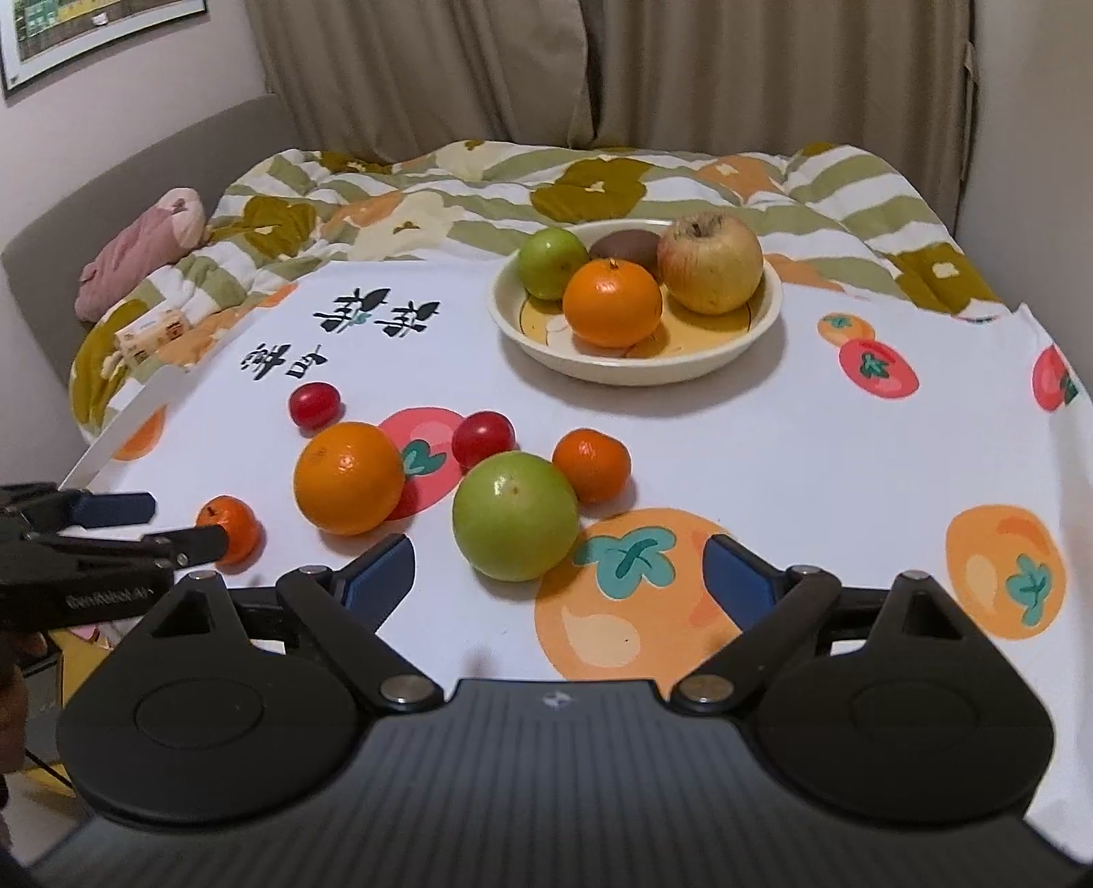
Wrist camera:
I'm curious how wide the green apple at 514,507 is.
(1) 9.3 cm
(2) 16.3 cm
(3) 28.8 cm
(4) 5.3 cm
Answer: 4
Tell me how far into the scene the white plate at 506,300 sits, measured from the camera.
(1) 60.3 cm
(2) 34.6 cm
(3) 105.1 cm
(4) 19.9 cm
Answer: 2
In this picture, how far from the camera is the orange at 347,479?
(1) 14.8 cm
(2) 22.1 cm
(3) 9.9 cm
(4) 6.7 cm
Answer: 2
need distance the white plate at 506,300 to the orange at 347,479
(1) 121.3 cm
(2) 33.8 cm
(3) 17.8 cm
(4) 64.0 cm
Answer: 3
